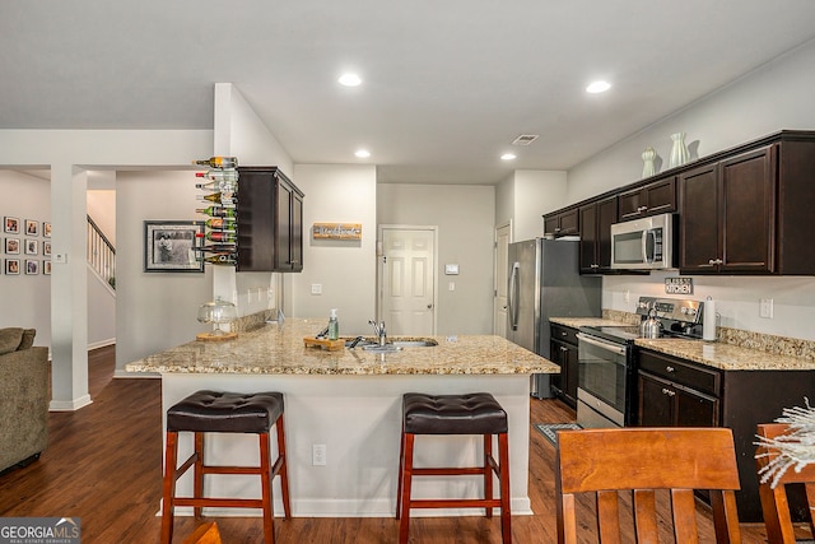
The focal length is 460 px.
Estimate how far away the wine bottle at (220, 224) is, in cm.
309.0
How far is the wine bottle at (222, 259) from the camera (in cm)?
309.6
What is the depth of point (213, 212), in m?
3.096
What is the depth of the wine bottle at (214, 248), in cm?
307.0
